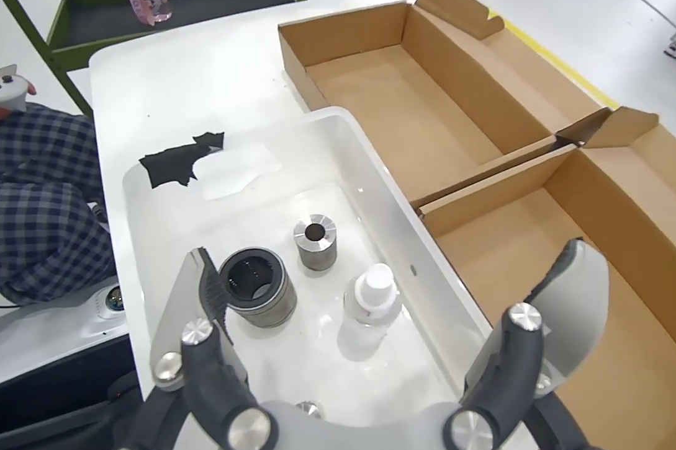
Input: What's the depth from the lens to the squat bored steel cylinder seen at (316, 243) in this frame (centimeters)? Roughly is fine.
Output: Maybe 26 cm.
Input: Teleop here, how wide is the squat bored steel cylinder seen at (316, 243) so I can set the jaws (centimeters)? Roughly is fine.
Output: 4 cm
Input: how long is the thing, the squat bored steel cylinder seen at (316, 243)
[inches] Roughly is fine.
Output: Roughly 2 in at its longest.
